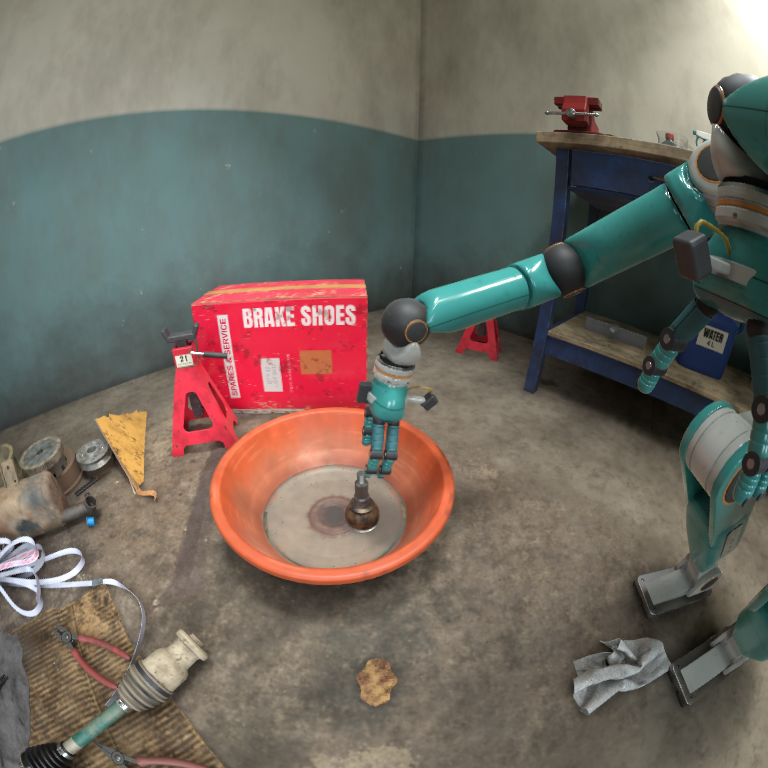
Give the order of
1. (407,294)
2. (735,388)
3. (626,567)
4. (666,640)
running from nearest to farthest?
(666,640), (626,567), (735,388), (407,294)

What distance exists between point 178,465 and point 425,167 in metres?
2.01

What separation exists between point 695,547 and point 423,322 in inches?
23.46

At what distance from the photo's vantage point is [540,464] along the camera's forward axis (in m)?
0.83

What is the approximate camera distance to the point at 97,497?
619mm

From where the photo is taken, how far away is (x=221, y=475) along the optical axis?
1.884 feet

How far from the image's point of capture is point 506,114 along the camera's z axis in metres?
1.31

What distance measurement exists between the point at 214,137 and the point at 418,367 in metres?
1.30

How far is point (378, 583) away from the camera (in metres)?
0.54

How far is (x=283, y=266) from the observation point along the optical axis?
1520mm

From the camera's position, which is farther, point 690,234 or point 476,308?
point 476,308

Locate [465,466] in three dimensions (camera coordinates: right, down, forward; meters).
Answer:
(0.205, 0.207, 0.827)

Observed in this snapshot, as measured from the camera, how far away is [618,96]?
2.891 ft

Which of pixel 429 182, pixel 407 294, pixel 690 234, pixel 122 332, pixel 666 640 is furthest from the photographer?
pixel 407 294

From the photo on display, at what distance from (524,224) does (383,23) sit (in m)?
1.50

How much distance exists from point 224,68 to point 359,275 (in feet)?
4.34

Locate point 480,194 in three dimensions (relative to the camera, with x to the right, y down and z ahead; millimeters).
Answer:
(526, -1034, 1619)

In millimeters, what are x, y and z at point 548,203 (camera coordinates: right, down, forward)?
(802, -880, 1375)

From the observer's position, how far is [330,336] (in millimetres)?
914

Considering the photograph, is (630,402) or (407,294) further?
(407,294)

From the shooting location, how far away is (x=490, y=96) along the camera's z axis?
1.32 metres

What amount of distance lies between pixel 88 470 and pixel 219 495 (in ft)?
1.67
